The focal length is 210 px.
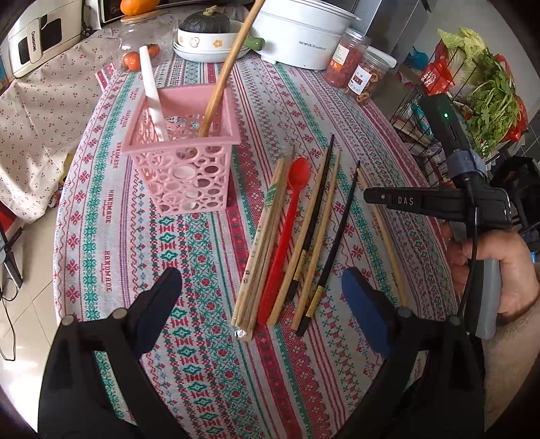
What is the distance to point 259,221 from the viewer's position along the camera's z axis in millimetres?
206

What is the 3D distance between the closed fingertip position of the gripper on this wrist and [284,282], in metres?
0.06

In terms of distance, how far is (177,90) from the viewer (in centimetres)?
14.0

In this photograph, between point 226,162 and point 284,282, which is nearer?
point 226,162

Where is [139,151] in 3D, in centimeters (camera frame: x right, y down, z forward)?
(-7.2, -3.7, 10.5)

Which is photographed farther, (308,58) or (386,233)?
(308,58)

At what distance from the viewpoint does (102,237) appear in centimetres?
16.7

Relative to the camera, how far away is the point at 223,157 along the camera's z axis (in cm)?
13.8

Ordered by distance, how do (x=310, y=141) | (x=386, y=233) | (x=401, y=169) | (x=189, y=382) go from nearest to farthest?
(x=189, y=382), (x=386, y=233), (x=310, y=141), (x=401, y=169)

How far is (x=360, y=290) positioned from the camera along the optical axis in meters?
0.09

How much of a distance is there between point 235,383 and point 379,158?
365 mm

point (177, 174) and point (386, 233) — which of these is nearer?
point (177, 174)

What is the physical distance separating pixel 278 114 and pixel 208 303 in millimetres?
273

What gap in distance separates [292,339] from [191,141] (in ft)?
0.59

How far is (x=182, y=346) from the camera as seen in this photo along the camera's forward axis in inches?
5.58

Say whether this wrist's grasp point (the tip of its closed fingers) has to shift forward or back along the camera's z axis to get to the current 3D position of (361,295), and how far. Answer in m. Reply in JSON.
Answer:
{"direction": "back", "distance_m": 0.045}

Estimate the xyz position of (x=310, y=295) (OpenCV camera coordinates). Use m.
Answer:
(0.047, 0.079, 0.184)

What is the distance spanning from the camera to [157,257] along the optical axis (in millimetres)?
173

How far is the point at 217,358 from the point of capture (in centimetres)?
14.3

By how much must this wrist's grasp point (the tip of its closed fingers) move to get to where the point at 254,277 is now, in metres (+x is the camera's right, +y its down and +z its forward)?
(-0.005, 0.023, 0.048)

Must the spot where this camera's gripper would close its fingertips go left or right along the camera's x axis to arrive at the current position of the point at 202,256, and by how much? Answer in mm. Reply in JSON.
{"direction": "left", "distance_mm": 53}

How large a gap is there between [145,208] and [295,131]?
223 mm

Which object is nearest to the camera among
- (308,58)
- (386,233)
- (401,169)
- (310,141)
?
(386,233)

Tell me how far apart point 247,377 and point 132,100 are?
1.303ft

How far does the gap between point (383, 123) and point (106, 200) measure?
50.5 centimetres

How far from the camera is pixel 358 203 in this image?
0.25 meters

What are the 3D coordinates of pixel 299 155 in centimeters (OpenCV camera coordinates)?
(5.0, -7.5, 26.2)
